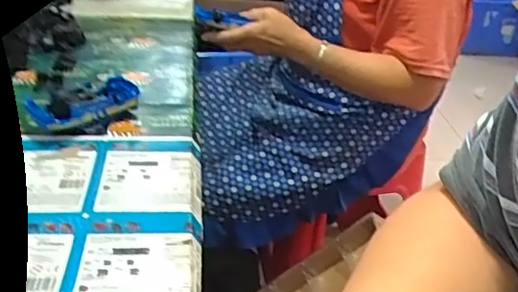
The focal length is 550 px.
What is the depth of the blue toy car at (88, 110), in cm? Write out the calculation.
Opposite edges: (31, 118), (140, 90)
Physical size ≈ 15.2 cm
Size in the image = √((140 - 31)² + (118 - 90)²) = 113 px
Depth = focal length × physical size / size in the image = 550 × 15.2 / 113 = 74.0 cm
